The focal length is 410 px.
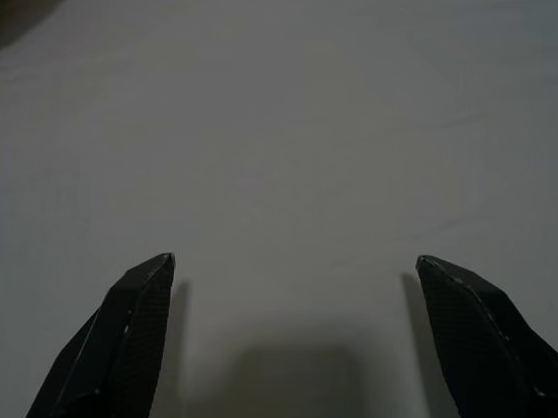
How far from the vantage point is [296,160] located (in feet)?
0.559

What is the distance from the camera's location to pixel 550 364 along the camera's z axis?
67mm

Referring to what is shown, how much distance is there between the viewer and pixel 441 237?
0.142 meters

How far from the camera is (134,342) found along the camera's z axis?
74 millimetres

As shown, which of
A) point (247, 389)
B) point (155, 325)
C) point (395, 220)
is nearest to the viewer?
point (155, 325)

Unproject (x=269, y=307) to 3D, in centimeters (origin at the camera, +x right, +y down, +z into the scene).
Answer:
(-0.3, 3.1, 12.9)

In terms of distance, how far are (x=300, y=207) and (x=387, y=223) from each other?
0.104 ft

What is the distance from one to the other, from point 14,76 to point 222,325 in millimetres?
214

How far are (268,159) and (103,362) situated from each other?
0.118 metres

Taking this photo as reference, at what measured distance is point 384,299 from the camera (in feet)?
0.422

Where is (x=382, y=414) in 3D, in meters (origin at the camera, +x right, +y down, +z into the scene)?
(0.027, 0.054, 0.108)

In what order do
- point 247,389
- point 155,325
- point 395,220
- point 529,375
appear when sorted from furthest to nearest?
point 395,220 > point 247,389 > point 155,325 > point 529,375

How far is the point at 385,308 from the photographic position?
0.416 ft

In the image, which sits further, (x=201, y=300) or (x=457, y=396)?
(x=201, y=300)

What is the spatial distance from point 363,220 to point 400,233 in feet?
0.044

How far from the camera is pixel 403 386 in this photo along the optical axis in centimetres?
11.2

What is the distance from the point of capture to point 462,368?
0.085 m

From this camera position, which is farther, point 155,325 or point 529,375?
point 155,325

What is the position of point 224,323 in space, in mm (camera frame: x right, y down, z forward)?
(-17, 36, 127)

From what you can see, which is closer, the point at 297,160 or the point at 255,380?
the point at 255,380

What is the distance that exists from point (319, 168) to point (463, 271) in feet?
0.268

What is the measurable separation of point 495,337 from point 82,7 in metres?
0.324

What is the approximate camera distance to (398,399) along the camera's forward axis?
11.0cm
